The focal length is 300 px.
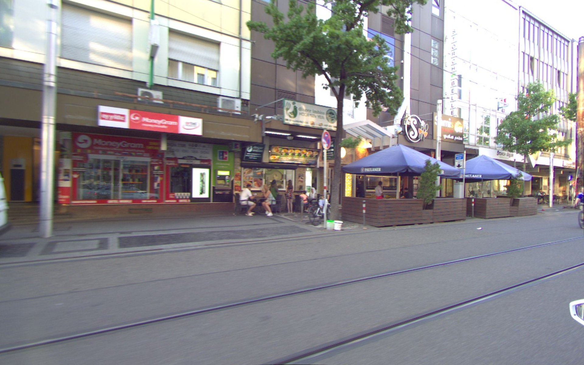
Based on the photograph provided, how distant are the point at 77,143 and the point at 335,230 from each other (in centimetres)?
952

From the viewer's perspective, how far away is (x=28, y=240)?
7.12m

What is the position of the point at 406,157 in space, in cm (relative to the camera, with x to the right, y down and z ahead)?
(476, -110, 1270)

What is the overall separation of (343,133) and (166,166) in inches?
305

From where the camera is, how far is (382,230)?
993 centimetres

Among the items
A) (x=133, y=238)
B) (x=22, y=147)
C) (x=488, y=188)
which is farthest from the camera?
(x=488, y=188)

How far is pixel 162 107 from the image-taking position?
971cm

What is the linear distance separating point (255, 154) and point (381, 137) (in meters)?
7.09

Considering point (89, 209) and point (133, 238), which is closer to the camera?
point (133, 238)

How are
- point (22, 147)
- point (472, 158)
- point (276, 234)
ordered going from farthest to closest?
point (472, 158)
point (22, 147)
point (276, 234)

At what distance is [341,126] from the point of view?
14057 mm

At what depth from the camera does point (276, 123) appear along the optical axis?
11.9 metres

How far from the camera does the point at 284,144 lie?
1423cm

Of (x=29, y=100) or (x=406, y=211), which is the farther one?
(x=406, y=211)

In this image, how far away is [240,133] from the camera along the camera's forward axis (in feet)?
36.3

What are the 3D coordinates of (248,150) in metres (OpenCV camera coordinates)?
(-2.07, -1.48, 13.58)

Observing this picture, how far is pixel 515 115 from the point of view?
789 inches

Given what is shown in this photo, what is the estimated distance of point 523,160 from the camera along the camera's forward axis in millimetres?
22840

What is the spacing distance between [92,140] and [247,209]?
6.19m

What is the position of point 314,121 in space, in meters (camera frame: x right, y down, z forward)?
(0.84, -2.59, 12.77)

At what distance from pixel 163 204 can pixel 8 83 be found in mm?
5788

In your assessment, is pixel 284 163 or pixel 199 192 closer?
pixel 199 192

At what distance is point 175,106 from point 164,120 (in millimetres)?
641
